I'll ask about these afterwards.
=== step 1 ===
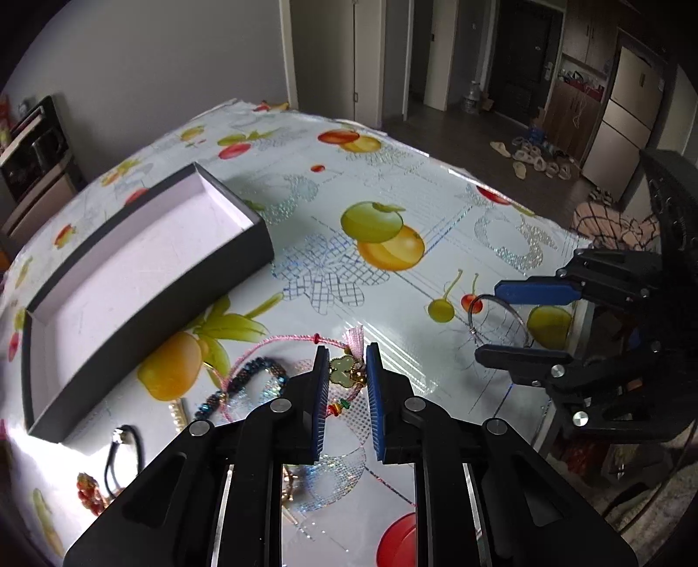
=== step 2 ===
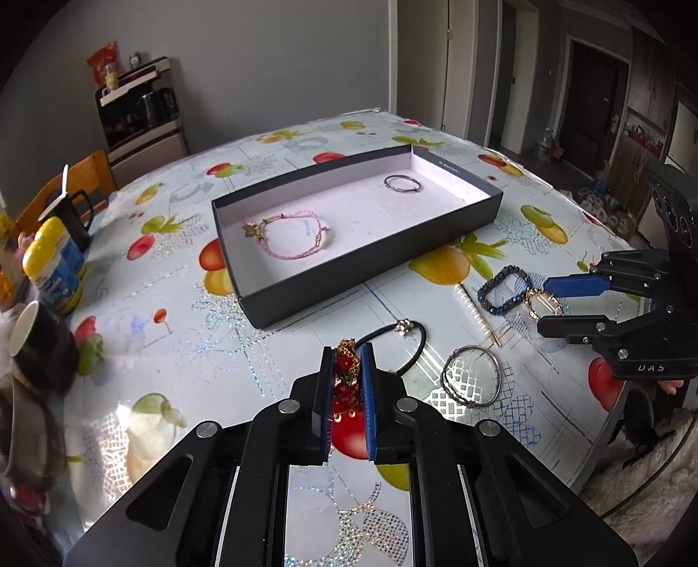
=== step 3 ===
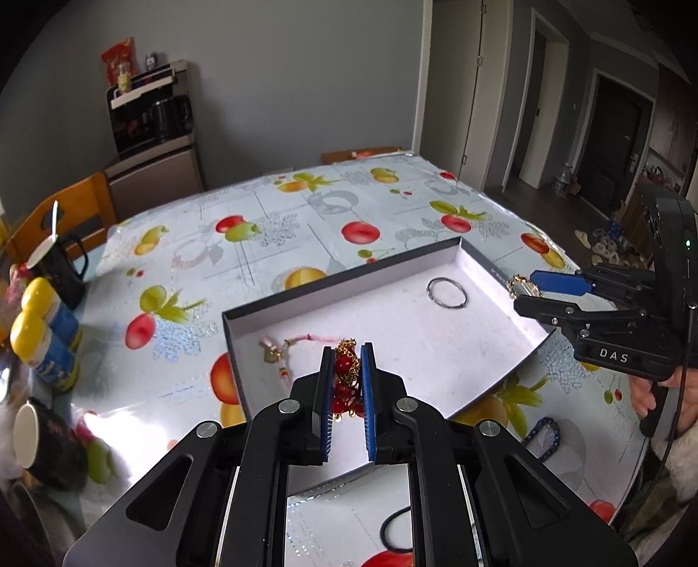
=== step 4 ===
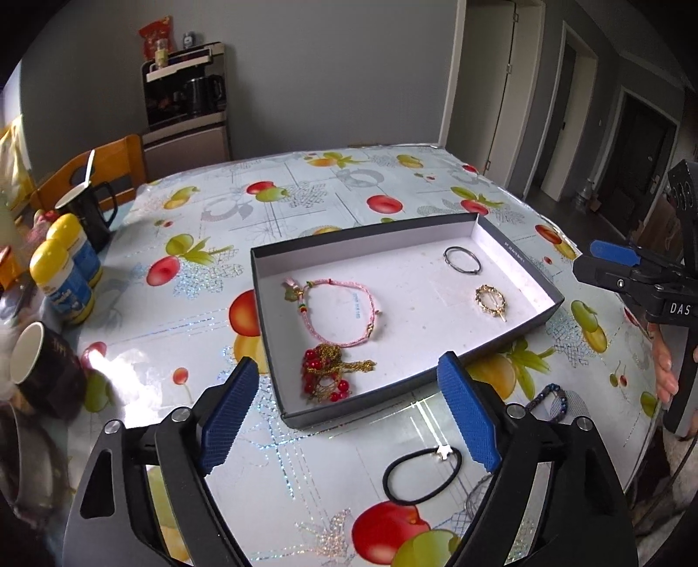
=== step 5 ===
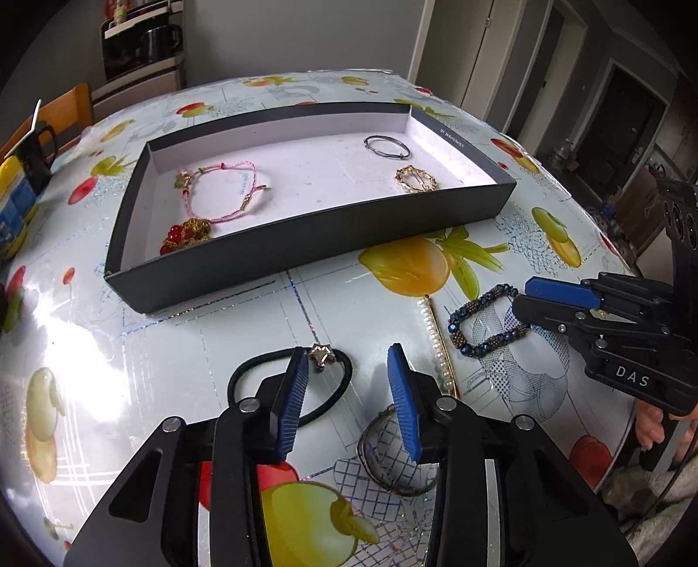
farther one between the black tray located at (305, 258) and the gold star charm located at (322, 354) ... the black tray
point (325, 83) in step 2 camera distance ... 120 centimetres
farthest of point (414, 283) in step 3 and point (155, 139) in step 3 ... point (155, 139) in step 3
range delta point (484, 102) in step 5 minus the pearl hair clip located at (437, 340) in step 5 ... 150 centimetres
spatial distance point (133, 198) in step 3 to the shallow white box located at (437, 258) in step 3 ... 104 centimetres
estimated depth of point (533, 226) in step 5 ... 22 centimetres
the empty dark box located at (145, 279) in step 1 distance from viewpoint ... 19 centimetres
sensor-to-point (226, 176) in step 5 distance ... 20 centimetres
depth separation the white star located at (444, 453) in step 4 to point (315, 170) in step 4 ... 32 centimetres
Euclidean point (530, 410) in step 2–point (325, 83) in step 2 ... 166 centimetres
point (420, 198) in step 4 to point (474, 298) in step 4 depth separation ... 15 centimetres
